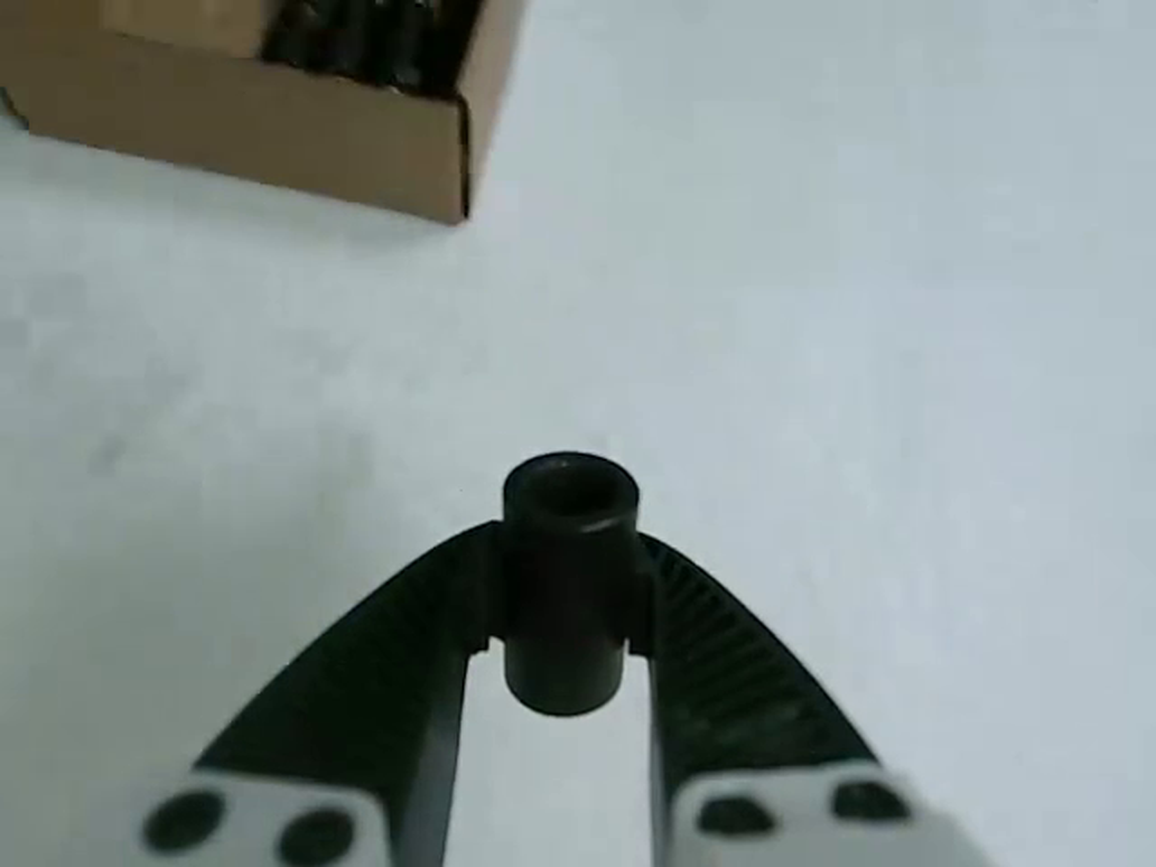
How wide is the short black sleeve, for grasping purposes?
I'd put it at 2.3 cm.

What's the overall length of the short black sleeve?
Around 4.3 cm long.

